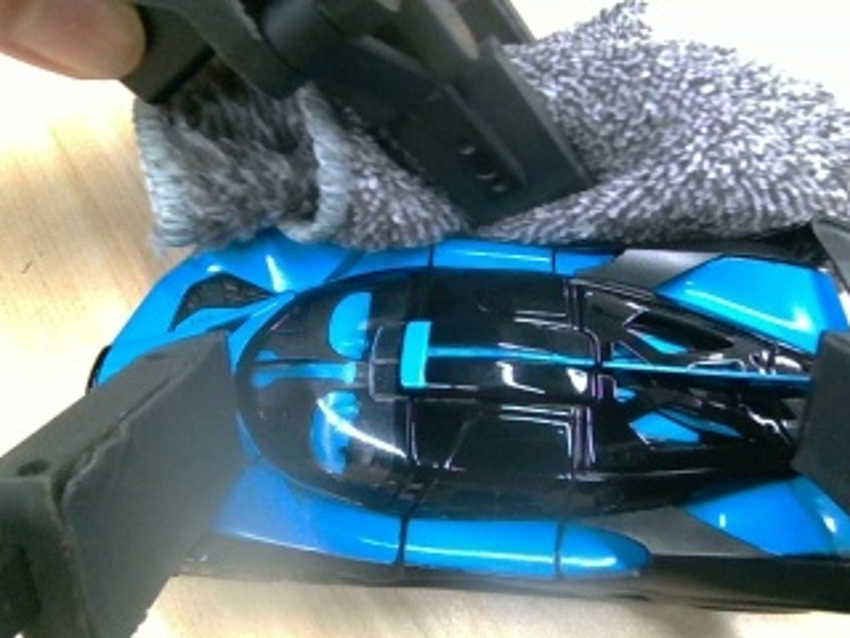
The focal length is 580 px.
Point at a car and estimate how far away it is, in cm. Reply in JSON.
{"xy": [521, 405], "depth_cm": 8.9}
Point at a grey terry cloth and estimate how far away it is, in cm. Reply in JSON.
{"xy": [723, 152], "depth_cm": 10.7}
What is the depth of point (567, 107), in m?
0.110
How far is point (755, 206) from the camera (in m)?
0.106
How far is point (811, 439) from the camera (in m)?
0.079
